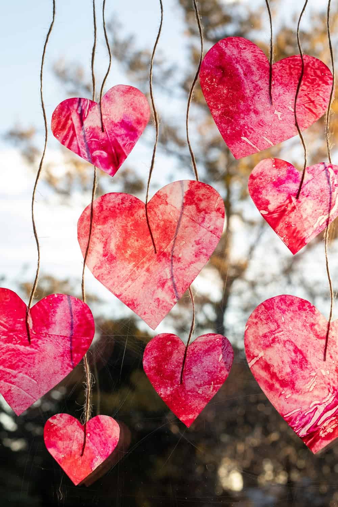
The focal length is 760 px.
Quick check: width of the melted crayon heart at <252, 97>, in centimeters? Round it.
11 cm

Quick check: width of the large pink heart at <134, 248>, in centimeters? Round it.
12 cm

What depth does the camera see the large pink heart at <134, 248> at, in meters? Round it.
0.61 m

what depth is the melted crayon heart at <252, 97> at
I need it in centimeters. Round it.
63 cm

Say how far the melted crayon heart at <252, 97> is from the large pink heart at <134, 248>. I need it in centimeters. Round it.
16 cm

